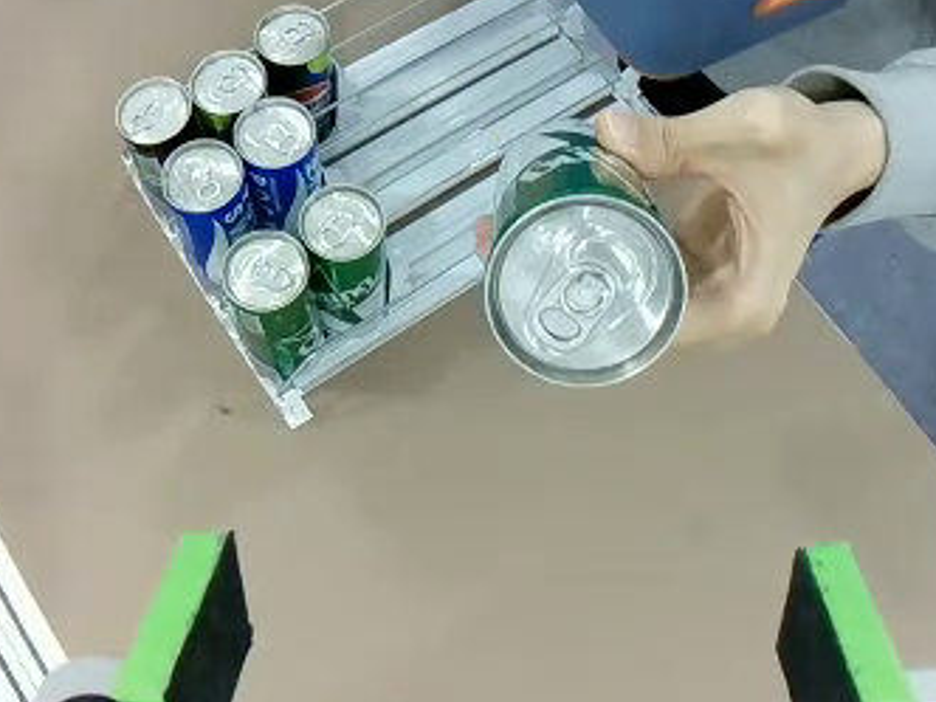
the rack located at (463, 49) or the green can located at (263, 269) in front - the green can
the green can located at (263, 269) width (real) - 1.8 inches
